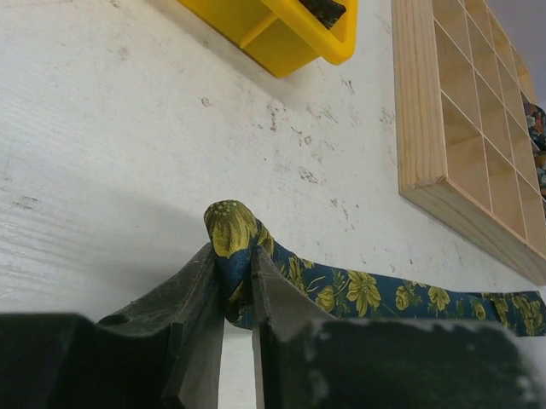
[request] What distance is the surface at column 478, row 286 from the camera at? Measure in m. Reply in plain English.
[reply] From the lens, the surface at column 478, row 286 is about 0.480 m away.
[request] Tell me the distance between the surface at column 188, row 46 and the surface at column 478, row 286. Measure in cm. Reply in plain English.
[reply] The vector from the surface at column 188, row 46 to the surface at column 478, row 286 has a length of 44.5 cm.
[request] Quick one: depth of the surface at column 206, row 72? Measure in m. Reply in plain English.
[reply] The z-distance from the camera to the surface at column 206, row 72 is 0.251 m.
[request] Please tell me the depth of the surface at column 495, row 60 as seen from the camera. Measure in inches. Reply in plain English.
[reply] The distance between the lens and the surface at column 495, row 60 is 24.1 in.
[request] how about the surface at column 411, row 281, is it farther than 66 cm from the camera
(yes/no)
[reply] No.
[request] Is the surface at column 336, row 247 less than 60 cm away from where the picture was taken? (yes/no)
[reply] Yes.
